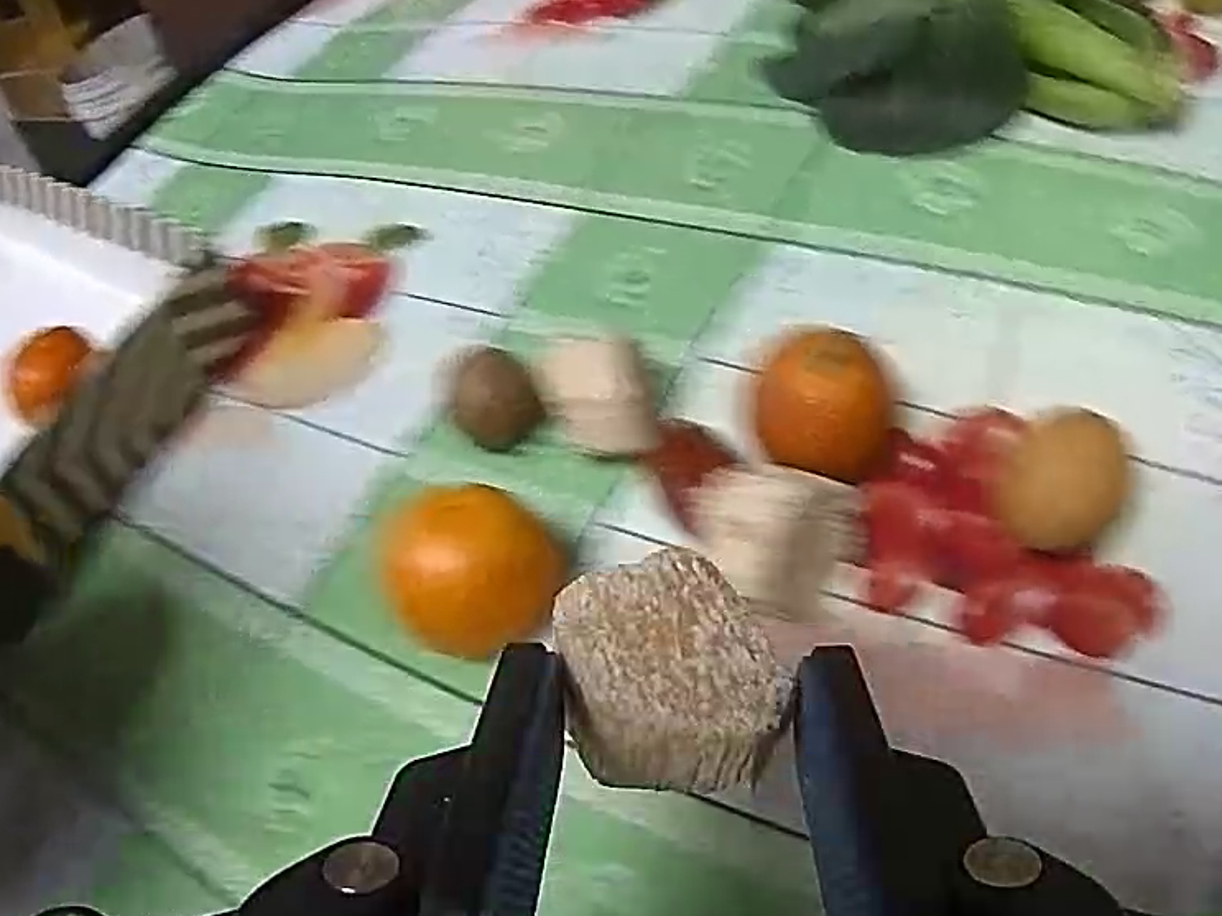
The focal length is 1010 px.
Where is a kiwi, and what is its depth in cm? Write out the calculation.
Position in the image: (494, 405)
Opposite edges: (459, 359), (525, 439)
Size in the image = √((525 - 459)² + (439 - 359)²) = 104 px
Physical size ≈ 2.3 cm
Distance = focal length · physical size / size in the image = 1010 · 2.3 / 104 = 22.3 cm
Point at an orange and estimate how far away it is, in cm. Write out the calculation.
Position in the image: (466, 561)
Opposite edges: (390, 606), (546, 528)
Size in the image = √((546 - 390)² + (606 - 528)²) = 174 px
Physical size ≈ 3.3 cm
Distance = focal length · physical size / size in the image = 1010 · 3.3 / 174 = 19.2 cm
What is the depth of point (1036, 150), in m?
0.27
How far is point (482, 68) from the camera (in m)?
0.36
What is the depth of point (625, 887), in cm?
15.8
